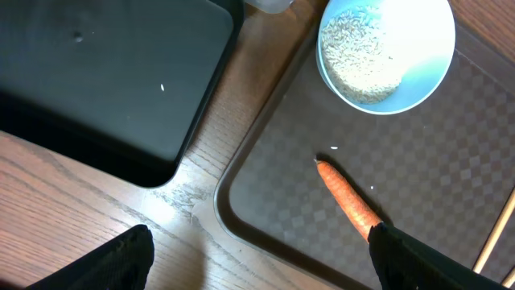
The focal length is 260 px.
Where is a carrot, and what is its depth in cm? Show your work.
Pixel: (362, 216)
Opposite edges: (338, 203), (354, 190)
Apparent size = √((354 - 338)² + (203 - 190)²) = 21 px
True size ≈ 2.1 cm
Depth = focal length × true size / apparent size = 260 × 2.1 / 21 = 26.0 cm
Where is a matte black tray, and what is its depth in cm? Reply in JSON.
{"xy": [113, 64], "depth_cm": 24.7}
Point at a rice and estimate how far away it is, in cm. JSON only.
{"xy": [364, 72], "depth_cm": 24.9}
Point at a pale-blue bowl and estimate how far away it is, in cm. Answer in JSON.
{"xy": [419, 19], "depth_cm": 23.7}
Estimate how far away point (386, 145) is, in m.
0.280
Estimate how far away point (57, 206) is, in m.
0.266
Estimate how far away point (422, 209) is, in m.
0.297
